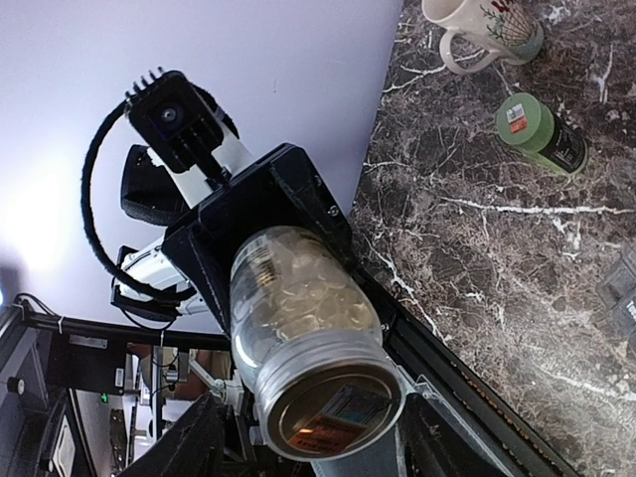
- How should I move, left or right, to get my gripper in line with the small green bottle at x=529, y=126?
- right
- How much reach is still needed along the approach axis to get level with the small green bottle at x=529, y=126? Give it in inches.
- roughly 7.3 in
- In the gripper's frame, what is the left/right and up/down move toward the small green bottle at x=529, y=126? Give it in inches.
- right 7.1 in and up 2.8 in
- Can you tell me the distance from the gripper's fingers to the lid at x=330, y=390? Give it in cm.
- roughly 2.5 cm
